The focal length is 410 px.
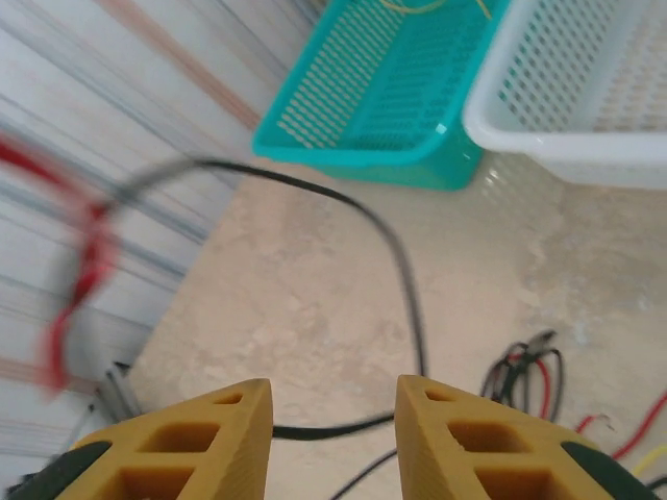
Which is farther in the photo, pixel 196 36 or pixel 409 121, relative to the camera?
pixel 196 36

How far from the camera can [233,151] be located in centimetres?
73.0

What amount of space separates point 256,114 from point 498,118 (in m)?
0.54

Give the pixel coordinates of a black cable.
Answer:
(401, 260)

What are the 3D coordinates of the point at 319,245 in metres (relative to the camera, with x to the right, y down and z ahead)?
(-0.014, -0.003, 0.483)

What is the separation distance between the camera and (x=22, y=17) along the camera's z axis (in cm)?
51.1

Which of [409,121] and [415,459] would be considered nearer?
[415,459]

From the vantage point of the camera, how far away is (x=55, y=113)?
0.55m

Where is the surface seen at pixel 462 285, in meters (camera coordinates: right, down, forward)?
(0.111, 0.033, 0.347)

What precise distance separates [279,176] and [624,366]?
47.1cm

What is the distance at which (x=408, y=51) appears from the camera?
21.13 inches

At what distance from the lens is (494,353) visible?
0.31m

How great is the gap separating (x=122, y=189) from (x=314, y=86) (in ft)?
1.12

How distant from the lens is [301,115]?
49.7 centimetres

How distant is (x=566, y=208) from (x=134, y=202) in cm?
59.2

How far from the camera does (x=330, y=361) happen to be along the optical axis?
0.40 meters

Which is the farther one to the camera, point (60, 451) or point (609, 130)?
point (60, 451)

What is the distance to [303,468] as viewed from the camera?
1.195 ft
